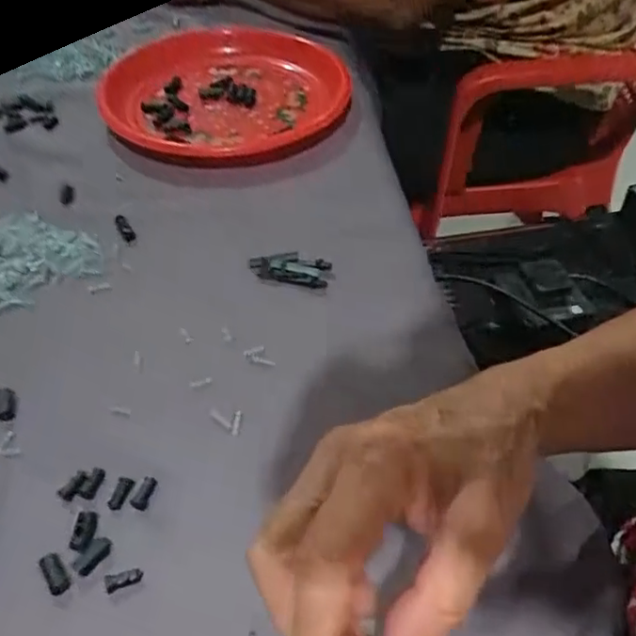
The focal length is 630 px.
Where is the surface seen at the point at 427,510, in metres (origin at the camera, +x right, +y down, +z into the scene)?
(0.036, 0.063, 0.207)

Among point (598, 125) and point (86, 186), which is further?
point (598, 125)

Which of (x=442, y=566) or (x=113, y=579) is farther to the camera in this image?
(x=113, y=579)

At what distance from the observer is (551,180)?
31.39 inches

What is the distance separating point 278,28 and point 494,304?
0.361 m

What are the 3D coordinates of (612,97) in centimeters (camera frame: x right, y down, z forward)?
(32.7, -24.5, 69.9)

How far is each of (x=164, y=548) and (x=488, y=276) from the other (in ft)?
1.331

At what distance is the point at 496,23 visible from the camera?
2.171 ft

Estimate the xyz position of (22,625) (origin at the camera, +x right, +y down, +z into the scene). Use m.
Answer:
(-0.135, 0.140, 0.287)

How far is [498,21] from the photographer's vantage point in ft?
2.157

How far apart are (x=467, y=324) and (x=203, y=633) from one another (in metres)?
0.383

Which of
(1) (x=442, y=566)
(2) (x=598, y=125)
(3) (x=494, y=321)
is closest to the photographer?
(1) (x=442, y=566)

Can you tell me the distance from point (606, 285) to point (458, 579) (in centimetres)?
49.3

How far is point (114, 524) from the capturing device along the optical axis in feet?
1.038

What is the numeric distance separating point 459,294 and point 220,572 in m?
0.367

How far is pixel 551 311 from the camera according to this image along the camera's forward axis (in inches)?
23.12

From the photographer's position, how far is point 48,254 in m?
0.437

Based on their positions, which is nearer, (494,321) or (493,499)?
(493,499)

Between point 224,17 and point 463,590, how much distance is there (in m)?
0.652

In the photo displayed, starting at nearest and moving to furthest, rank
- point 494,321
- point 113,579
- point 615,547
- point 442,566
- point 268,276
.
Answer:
point 442,566 → point 113,579 → point 615,547 → point 268,276 → point 494,321

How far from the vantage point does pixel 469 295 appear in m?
0.588

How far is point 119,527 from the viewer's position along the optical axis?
1.033 ft

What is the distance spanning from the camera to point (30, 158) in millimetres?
526
